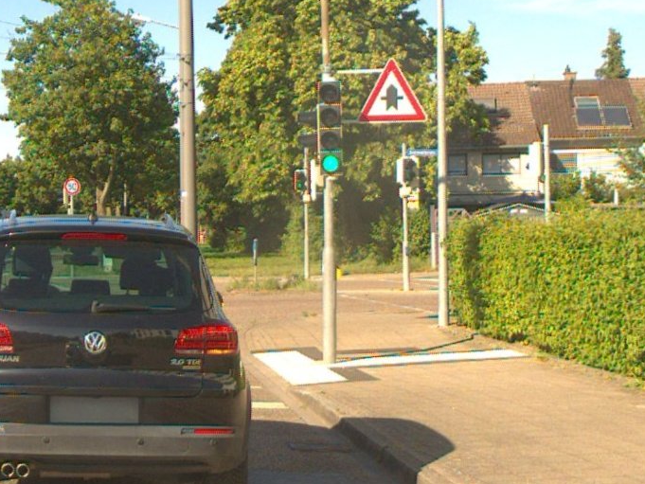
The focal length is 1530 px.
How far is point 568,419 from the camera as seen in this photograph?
1235 cm

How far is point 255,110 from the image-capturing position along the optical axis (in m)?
49.8

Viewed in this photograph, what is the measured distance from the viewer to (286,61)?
51.4 m

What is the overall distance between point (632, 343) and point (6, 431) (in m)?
9.06

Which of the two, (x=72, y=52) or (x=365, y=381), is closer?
(x=365, y=381)

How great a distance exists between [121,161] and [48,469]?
60.2 m

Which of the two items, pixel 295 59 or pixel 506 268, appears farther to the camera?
pixel 295 59

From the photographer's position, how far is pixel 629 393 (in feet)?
45.8

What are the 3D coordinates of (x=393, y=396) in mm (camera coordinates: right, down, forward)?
(634, 1344, 14188)

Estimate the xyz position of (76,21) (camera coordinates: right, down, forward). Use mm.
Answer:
(-10623, -9094, 65315)

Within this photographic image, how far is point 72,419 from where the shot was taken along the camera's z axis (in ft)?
25.7

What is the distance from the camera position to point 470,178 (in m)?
71.6

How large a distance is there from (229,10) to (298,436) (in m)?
40.2

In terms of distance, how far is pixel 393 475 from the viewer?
10584mm

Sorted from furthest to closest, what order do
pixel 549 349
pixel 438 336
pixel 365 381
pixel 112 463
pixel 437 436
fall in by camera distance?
1. pixel 438 336
2. pixel 549 349
3. pixel 365 381
4. pixel 437 436
5. pixel 112 463

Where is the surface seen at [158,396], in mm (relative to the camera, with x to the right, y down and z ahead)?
(-848, 763, 7908)

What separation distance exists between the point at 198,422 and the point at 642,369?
8.56m

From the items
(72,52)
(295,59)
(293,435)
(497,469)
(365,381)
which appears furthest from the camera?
(72,52)

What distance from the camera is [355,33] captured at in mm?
49131

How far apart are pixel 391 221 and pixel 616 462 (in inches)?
1562

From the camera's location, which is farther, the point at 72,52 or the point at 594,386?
the point at 72,52

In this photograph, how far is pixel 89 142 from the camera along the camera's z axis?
67.0 meters

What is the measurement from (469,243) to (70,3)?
47.7 metres
